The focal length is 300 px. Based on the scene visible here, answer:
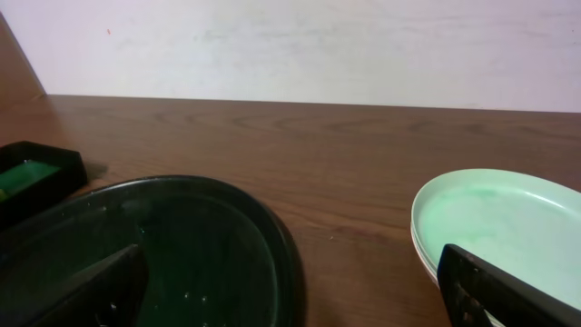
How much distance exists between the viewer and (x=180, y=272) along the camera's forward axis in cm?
28.6

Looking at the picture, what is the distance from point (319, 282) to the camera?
0.868 ft

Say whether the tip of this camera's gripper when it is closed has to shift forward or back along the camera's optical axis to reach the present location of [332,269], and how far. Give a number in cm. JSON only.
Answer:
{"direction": "forward", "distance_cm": 17.9}

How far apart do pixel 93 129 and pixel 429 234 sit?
655 mm

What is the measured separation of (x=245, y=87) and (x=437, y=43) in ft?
1.234

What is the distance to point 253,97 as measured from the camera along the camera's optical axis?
0.649 m

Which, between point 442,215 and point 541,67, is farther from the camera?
point 541,67

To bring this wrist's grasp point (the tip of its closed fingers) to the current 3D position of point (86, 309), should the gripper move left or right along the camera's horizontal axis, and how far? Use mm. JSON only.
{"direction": "left", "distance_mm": 47}

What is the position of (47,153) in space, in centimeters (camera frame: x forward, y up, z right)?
(46.7, 1.3, -38.4)

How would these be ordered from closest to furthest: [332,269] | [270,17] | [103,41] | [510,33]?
1. [332,269]
2. [510,33]
3. [270,17]
4. [103,41]

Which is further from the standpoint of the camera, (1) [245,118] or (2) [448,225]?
(1) [245,118]

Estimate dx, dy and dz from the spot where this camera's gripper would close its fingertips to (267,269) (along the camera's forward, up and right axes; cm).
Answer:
(18.2, -6.6, -1.9)

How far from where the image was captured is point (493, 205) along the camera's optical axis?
302 millimetres

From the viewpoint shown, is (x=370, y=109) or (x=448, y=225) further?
(x=370, y=109)

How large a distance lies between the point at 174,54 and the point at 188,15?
0.319 ft

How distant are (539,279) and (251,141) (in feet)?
1.292

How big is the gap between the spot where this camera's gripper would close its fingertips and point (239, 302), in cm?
18.4

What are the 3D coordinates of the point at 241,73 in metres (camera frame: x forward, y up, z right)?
(0.627, 0.190, -0.100)

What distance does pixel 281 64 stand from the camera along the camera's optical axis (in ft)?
1.921

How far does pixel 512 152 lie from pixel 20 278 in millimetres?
600

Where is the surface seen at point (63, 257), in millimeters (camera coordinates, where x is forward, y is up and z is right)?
(317, -104, -245)

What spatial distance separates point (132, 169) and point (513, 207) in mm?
504

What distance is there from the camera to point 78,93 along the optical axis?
0.831 m

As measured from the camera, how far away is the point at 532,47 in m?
0.445

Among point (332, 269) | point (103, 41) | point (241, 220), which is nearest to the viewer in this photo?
point (332, 269)

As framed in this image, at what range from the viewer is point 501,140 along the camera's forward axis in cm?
42.2

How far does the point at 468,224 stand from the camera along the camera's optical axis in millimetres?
287
